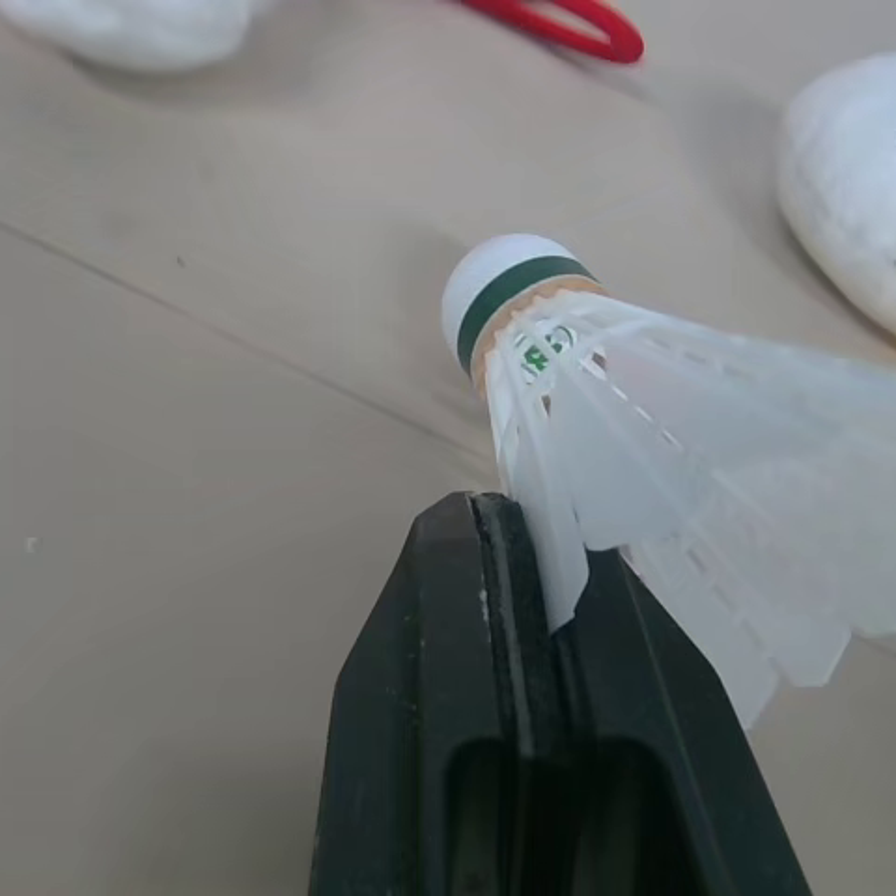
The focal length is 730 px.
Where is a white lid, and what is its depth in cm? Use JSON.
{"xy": [499, 252], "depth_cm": 11.8}
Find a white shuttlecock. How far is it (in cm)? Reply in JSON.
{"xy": [135, 36], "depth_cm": 13.3}
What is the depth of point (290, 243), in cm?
13.2
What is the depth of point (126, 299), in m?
0.12
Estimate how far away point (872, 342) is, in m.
0.17
